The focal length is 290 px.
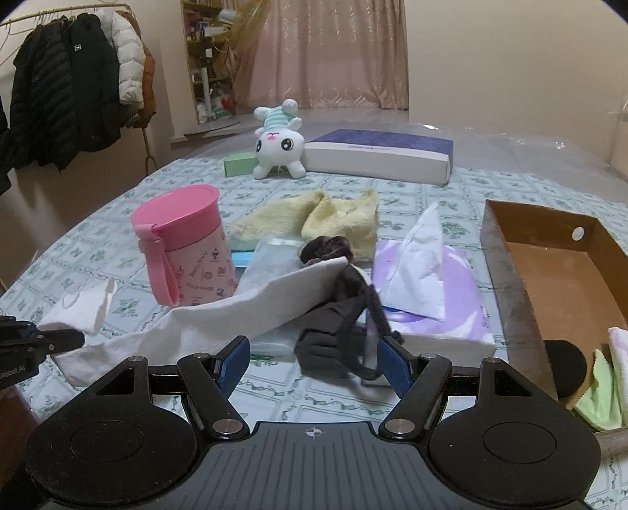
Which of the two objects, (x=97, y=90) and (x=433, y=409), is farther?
(x=97, y=90)

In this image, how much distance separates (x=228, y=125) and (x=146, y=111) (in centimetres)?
62.0

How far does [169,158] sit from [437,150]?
1706mm

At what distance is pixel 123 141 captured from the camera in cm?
128.7

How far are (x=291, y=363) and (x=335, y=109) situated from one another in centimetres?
199.9

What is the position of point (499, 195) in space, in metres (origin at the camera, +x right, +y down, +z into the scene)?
(0.385, -0.158, 0.507)

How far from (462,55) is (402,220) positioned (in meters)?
1.163

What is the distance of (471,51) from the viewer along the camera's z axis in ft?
2.986

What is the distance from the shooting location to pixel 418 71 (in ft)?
3.501

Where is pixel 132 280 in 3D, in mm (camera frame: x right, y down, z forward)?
(-270, 14, 377)

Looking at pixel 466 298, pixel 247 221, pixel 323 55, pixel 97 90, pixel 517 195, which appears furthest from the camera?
pixel 323 55

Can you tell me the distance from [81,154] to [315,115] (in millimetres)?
1368

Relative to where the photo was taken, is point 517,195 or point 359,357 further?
point 517,195

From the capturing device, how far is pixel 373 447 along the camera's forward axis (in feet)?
0.179

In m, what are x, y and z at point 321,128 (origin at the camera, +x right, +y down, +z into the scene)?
(0.034, -0.624, 1.183)

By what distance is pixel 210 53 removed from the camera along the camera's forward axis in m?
1.377

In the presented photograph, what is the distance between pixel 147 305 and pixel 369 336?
28.6 cm

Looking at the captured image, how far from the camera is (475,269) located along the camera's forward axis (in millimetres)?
332

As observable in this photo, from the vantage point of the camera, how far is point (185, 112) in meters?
1.645

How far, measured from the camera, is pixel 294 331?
0.256 metres

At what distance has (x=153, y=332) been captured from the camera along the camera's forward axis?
19.9 centimetres

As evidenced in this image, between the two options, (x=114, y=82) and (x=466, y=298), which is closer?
(x=466, y=298)

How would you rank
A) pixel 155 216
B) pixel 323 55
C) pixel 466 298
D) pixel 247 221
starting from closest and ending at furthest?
pixel 466 298
pixel 155 216
pixel 247 221
pixel 323 55
